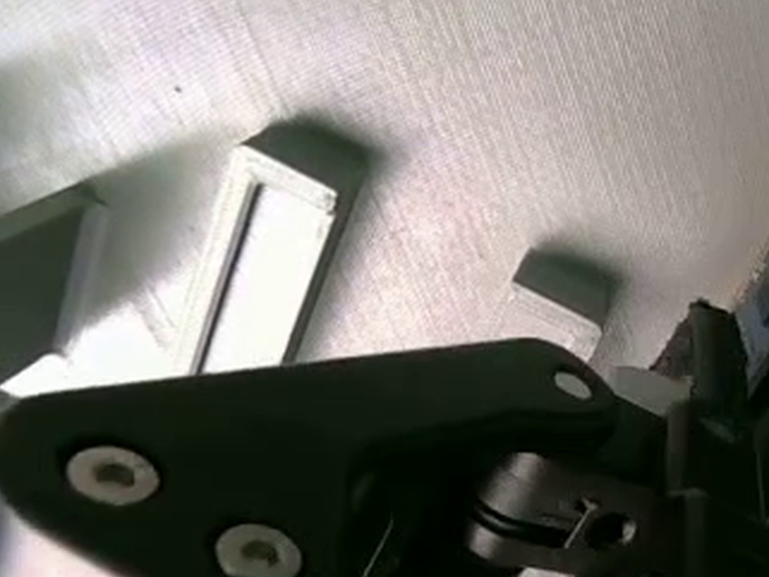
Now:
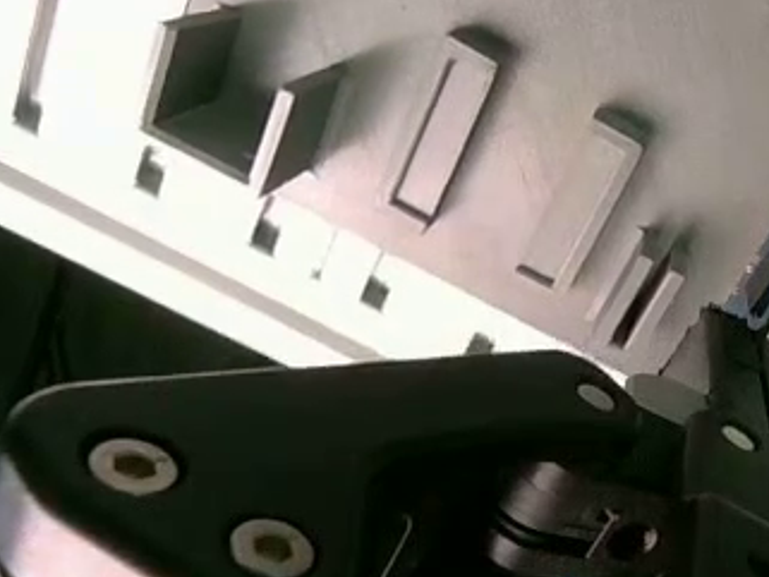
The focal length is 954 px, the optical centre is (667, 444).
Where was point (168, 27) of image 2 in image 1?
out of view
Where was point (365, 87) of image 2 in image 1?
[128, 224]
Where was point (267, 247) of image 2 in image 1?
hidden
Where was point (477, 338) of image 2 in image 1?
out of view
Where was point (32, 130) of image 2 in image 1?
out of view
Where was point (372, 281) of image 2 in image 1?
hidden
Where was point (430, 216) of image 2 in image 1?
hidden
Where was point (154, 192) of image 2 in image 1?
out of view
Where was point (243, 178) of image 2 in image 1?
out of view
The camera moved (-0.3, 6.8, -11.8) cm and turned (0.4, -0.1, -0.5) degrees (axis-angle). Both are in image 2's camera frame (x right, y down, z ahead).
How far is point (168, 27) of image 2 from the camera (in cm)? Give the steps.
Same point in image 1: out of view, so can't triangulate
Depth by eye ~ 24.4 cm
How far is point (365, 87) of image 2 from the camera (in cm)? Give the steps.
Same point in image 1: (128, 224)
Lens distortion: small
Corrected for the turn = (128, 224) rotated by (-0.4, 0.1, 0.5) degrees = (133, 227)
Shift in x = 133 - 365 = -232 px
Pixels from centre = 133 - 667 = -534 px
Depth = (focal length * move right - pixels from centre * move ahead) / shift = (954 * (-0.3) - (-534) * (-11.8)) / (-232) = (-286.2 - 6301.2) / (-232) = -6587.4 / (-232) = 28.4 cm
